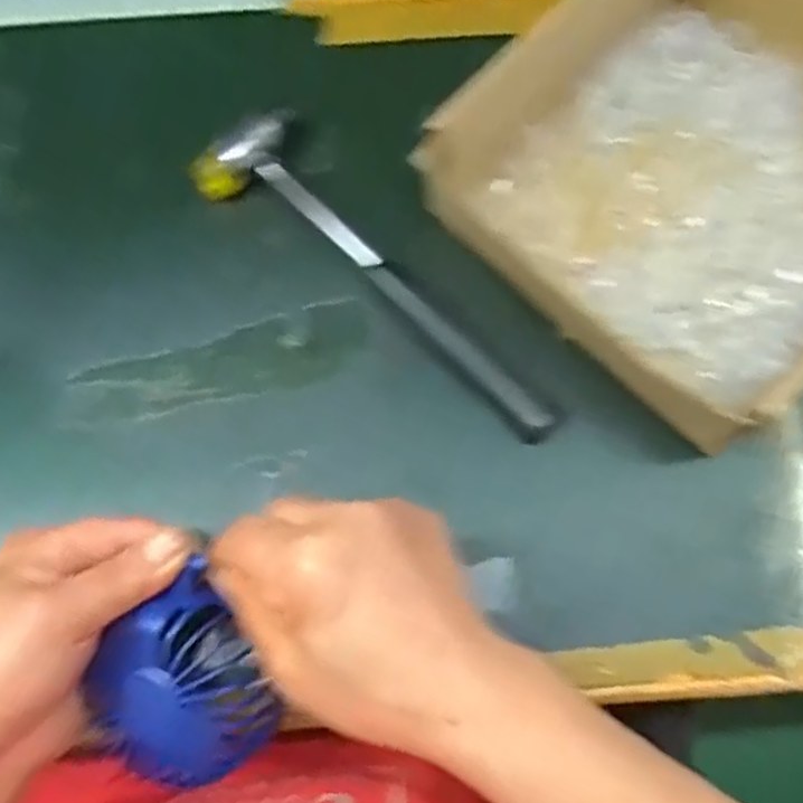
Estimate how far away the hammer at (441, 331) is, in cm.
40.6
